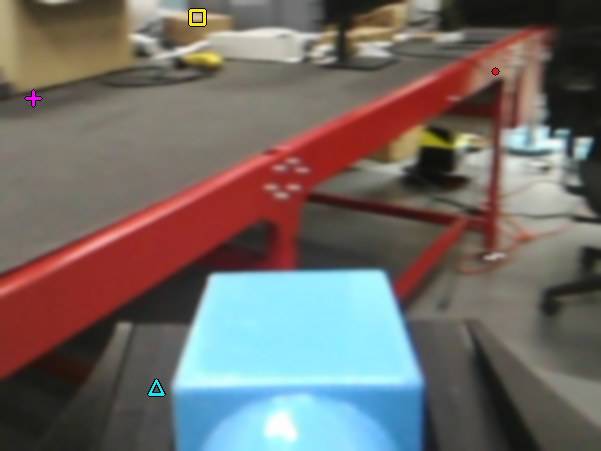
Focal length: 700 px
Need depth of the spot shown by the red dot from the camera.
It's 7.0 ft away.
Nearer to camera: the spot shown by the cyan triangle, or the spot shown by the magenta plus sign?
The spot shown by the cyan triangle.
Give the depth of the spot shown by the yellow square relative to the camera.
I'd estimate 7.9 ft.
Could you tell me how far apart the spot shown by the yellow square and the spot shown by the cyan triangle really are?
8.0 ft
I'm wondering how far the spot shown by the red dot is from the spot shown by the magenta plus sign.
Estimated: 4.2 ft.
